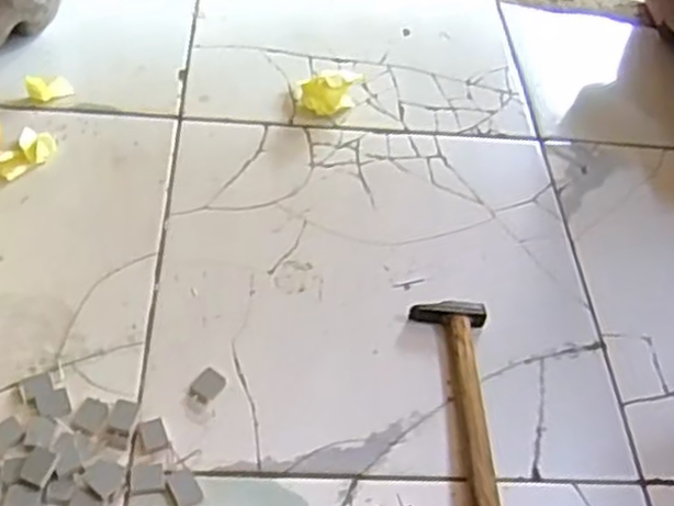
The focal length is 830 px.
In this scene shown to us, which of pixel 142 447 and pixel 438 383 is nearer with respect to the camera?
pixel 142 447

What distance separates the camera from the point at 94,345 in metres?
0.680

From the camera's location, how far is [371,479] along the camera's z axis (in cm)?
64.1

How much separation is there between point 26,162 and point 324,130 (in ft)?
1.001

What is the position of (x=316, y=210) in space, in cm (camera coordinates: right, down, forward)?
(-2.0, -4.3, 80.9)

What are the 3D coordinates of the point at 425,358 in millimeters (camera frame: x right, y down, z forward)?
(75, 89, 713)

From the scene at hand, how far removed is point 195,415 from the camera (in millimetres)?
652

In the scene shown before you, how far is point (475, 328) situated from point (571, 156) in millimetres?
285

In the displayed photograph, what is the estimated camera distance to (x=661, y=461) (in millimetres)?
677

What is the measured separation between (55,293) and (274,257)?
0.194 metres

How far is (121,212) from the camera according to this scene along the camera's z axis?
776mm

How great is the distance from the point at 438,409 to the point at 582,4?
722 millimetres

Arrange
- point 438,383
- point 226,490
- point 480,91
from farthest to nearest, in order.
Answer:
point 480,91 → point 438,383 → point 226,490

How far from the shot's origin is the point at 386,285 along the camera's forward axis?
0.759 metres

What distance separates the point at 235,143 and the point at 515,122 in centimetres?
32.1

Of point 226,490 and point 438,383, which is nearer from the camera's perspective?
point 226,490

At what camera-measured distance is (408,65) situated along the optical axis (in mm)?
981

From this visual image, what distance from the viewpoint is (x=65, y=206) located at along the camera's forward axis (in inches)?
30.32

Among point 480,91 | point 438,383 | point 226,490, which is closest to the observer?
point 226,490

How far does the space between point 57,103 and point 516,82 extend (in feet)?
1.721

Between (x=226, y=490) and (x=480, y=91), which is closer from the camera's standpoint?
(x=226, y=490)

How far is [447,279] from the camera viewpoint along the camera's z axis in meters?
0.770

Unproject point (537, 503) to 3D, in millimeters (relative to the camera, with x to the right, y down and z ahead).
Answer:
(151, 188, 640)
